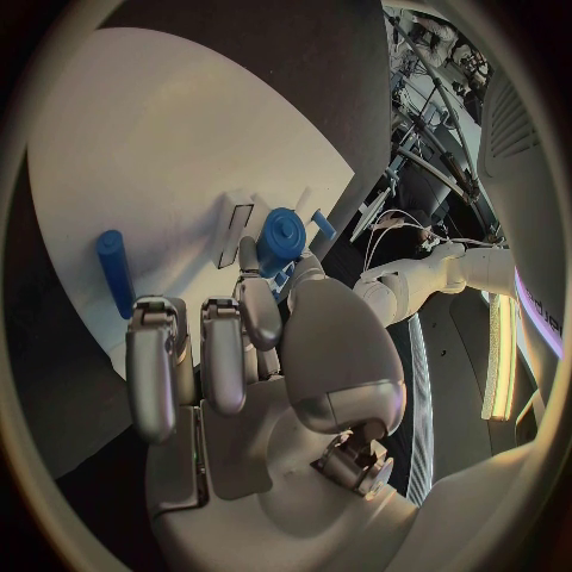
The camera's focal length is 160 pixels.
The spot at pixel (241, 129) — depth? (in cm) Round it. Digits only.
8

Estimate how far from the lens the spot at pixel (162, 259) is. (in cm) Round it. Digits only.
9

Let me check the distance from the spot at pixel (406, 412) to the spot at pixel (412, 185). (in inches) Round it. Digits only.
78

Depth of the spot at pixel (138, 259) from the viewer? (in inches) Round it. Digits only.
3

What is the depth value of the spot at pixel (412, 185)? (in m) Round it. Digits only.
0.99

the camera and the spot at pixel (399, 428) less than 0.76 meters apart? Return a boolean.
false

